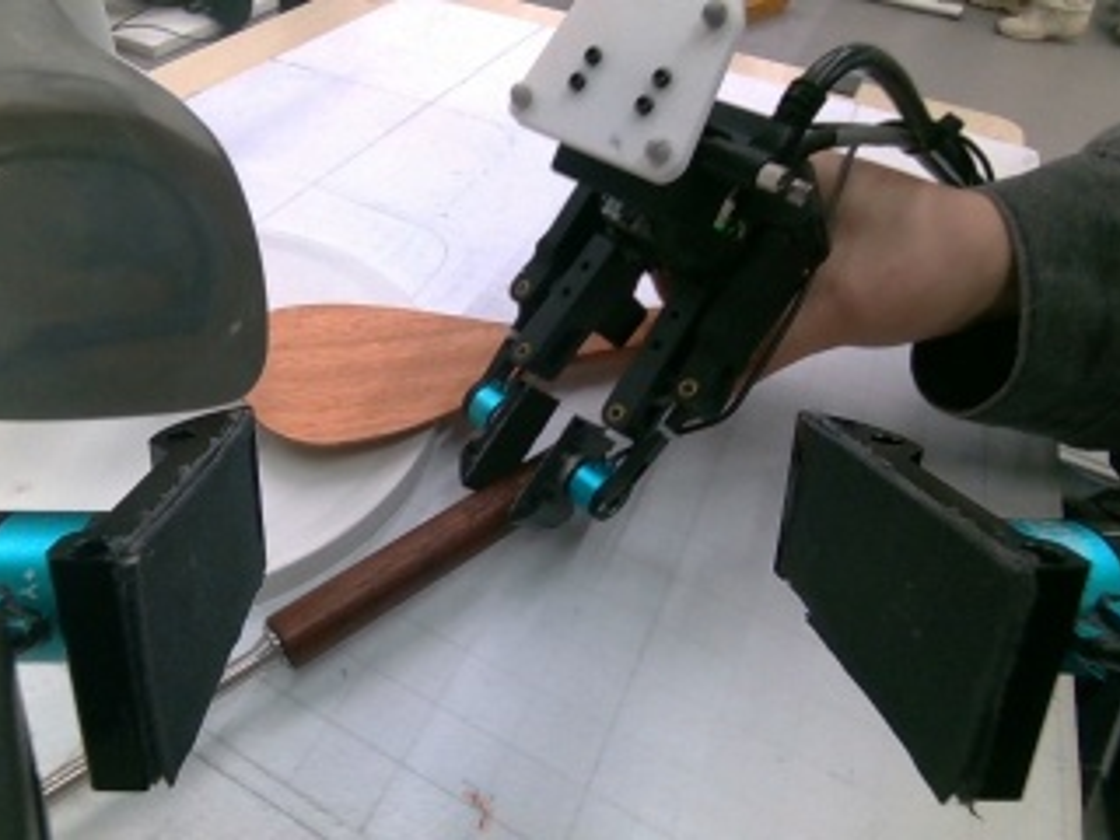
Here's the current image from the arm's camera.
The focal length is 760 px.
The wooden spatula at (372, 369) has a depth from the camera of 28.7 cm.
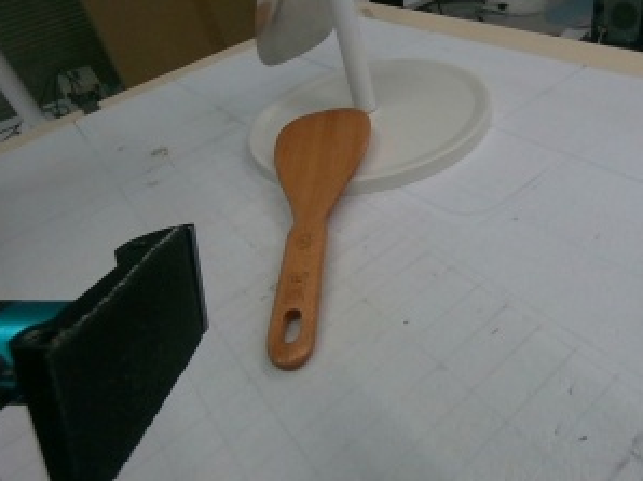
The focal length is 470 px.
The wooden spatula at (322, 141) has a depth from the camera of 35.3 cm.
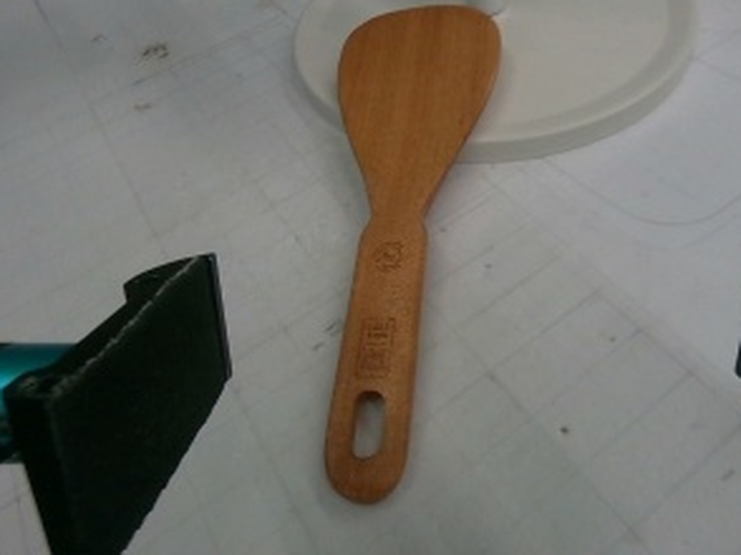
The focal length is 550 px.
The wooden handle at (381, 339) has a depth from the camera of 17.4 cm.
